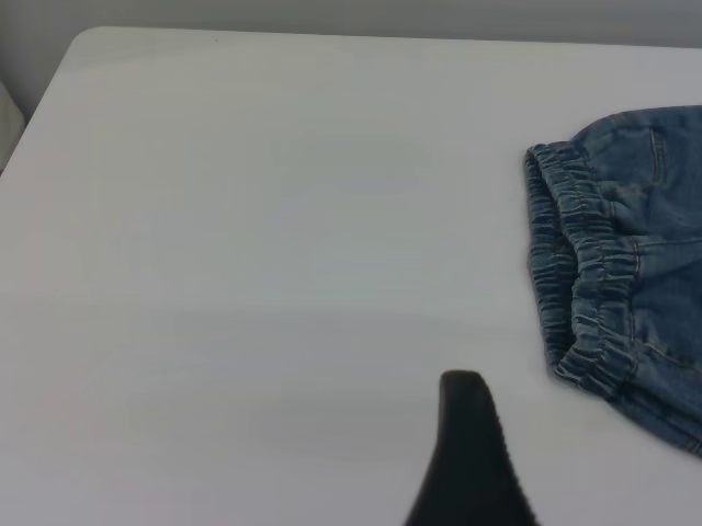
Prompt: Set the gripper width for the waistband: how wide is it, in cm? Leave out the unit.
Response: 7.7

Prompt: Find the distance between the waistband and the camera. Use cm. Leave out the unit.
Response: 51.3

